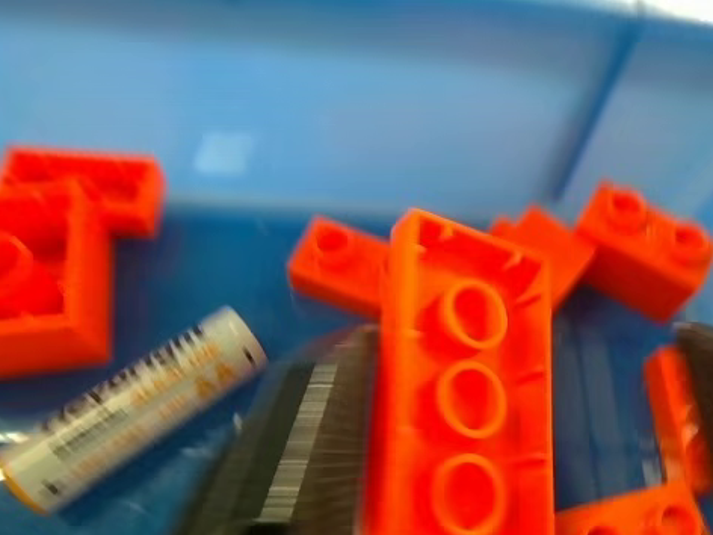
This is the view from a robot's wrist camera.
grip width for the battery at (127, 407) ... 0.015 meters
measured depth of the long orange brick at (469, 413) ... 0.101 meters
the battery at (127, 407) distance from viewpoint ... 0.115 meters
